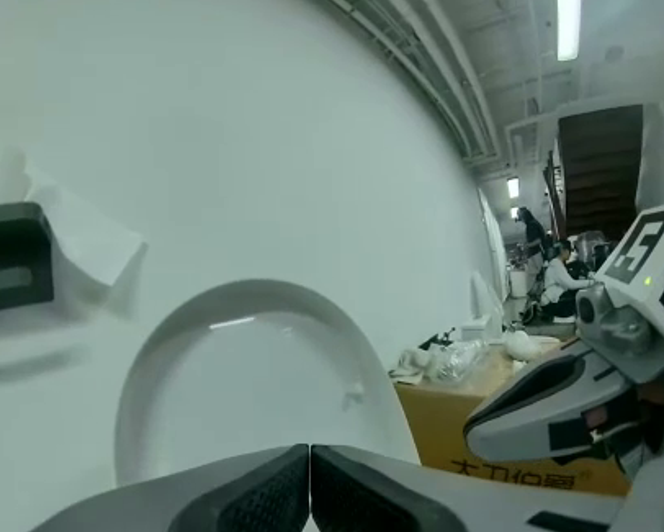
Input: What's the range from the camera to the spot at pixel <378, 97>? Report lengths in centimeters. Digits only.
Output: 125.5
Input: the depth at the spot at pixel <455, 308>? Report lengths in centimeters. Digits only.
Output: 144.4
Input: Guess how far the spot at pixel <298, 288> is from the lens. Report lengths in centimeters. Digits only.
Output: 30.0
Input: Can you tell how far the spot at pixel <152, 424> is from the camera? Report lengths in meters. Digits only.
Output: 0.150
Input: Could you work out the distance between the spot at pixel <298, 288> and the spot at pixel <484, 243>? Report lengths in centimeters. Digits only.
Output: 356.7
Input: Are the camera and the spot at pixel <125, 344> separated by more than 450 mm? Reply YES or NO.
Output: NO
